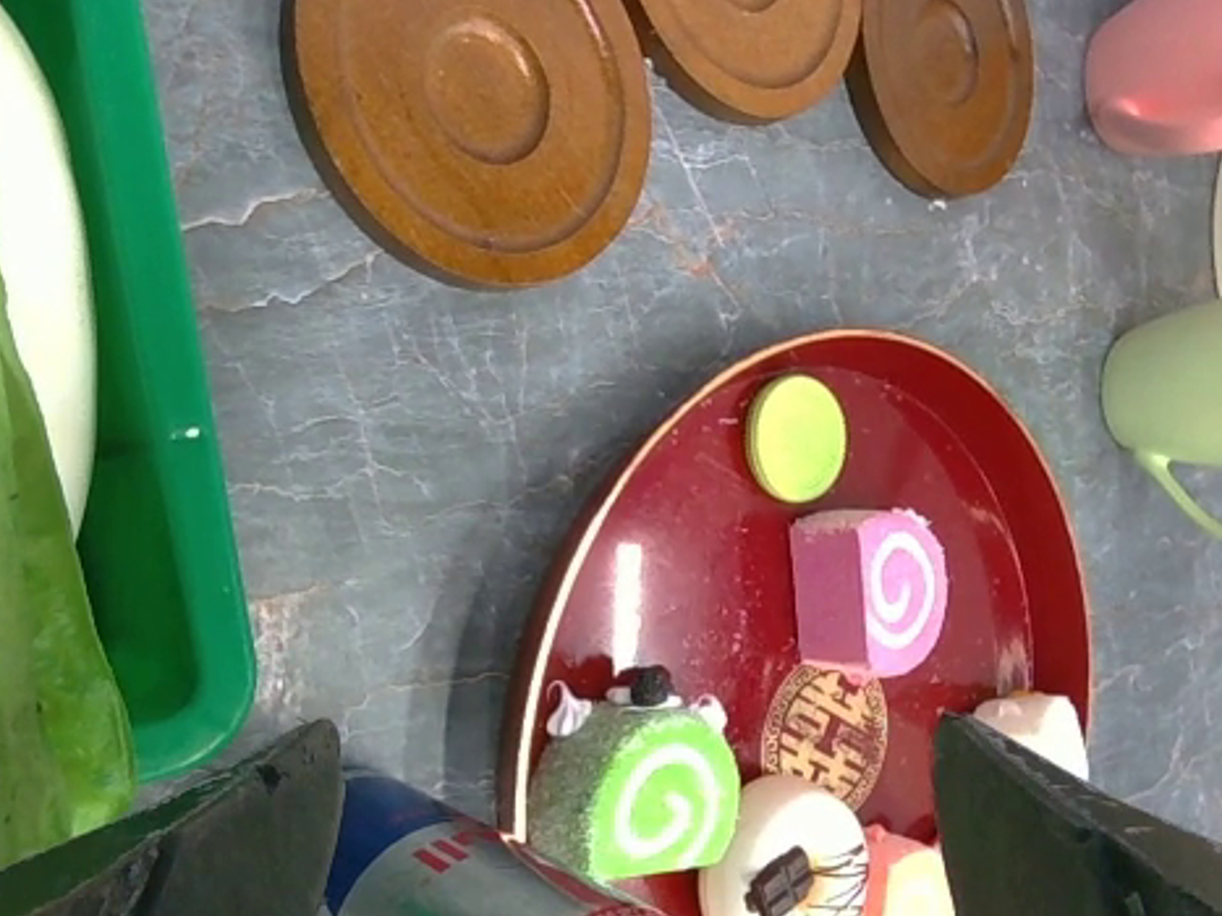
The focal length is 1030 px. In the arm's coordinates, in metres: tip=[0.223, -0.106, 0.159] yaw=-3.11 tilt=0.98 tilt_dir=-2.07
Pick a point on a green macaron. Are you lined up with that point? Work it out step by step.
Green macaron: at (796, 438)
Spot straight below the gripper: (289, 649)
Error right in the picture ≈ 0.174 m
Error up in the picture ≈ 0.064 m
Picture right, in the arm's axes = (cos(yaw), sin(yaw)) = (cos(-3.11), sin(-3.11)) = (-1.000, -0.032)
Picture up, in the arm's axes = (-sin(yaw), cos(yaw)) = (0.032, -1.000)
Move = error right × picture right + error up × picture up = 0.174 × (-1.000, -0.032) + 0.064 × (0.032, -1.000) = (-0.172, -0.070) m
Target = tip + move = (0.223, -0.106) + (-0.172, -0.070) = (0.051, -0.176) m
Length of the move = √((-0.172)² + (-0.070)²) = 0.186 m
Lined up (within 0.02 m)? 0.186 ≥ 0.02, so no
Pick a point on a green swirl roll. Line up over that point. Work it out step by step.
Green swirl roll: at (637, 791)
Spot straight below the gripper: (289, 649)
Error right in the picture ≈ 0.087 m
Error up in the picture ≈ -0.044 m
Picture right, in the arm's axes = (cos(yaw), sin(yaw)) = (cos(-3.11), sin(-3.11)) = (-1.000, -0.032)
Picture up, in the arm's axes = (-sin(yaw), cos(yaw)) = (0.032, -1.000)
Move = error right × picture right + error up × picture up = 0.087 × (-1.000, -0.032) + (-0.044) × (0.032, -1.000) = (-0.088, 0.041) m
Target = tip + move = (0.223, -0.106) + (-0.088, 0.041) = (0.135, -0.065) m
Length of the move = √((-0.088)² + 0.041²) = 0.097 m
Lined up before moving (within 0.02 m)? 0.097 ≥ 0.02, so no
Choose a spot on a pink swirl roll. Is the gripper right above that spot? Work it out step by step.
Pink swirl roll: at (872, 590)
Spot straight below the gripper: (289, 649)
Error right in the picture ≈ 0.185 m
Error up in the picture ≈ 0.011 m
Picture right, in the arm's axes = (cos(yaw), sin(yaw)) = (cos(-3.11), sin(-3.11)) = (-1.000, -0.032)
Picture up, in the arm's axes = (-sin(yaw), cos(yaw)) = (0.032, -1.000)
Move = error right × picture right + error up × picture up = 0.185 × (-1.000, -0.032) + 0.011 × (0.032, -1.000) = (-0.185, -0.017) m
Target = tip + move = (0.223, -0.106) + (-0.185, -0.017) = (0.038, -0.123) m
Length of the move = √((-0.185)² + (-0.017)²) = 0.186 m
Lined up (within 0.02 m)? 0.186 ≥ 0.02, so no
